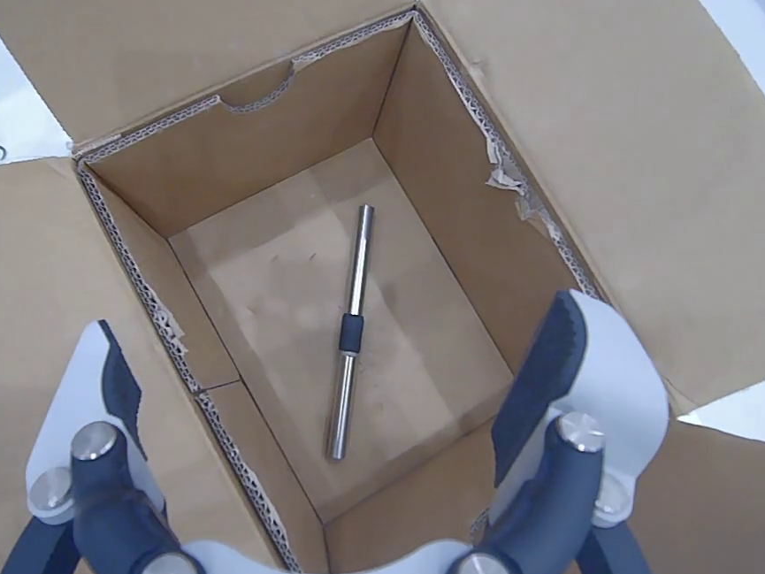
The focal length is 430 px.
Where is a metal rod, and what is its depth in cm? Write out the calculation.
Position in the image: (352, 323)
Endpoints: (334, 460), (367, 205)
Size in pixels = sqrt((367 - 334)^2 + (460 - 205)^2) = 257 px
True size: about 22.1 cm
Distance = focal length * true size / size in pixels = 430 * 22.1 / 257 = 37.0 cm
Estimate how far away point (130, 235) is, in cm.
24.8
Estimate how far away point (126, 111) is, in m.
0.23
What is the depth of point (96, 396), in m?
0.09
